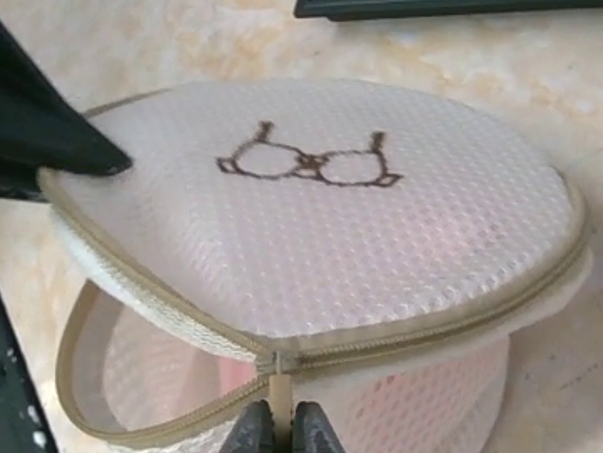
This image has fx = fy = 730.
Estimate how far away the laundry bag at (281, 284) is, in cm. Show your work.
Physical span ≈ 11.9 cm
Opposite edges: (75, 259), (540, 317)
Apparent span = √((540 - 75)² + (317 - 259)²) = 469 px
Depth = focal length · physical span / apparent span = 730 · 11.9 / 469 = 18.5 cm
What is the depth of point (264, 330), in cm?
15.7
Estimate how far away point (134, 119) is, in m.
0.231
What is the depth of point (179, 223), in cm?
18.8
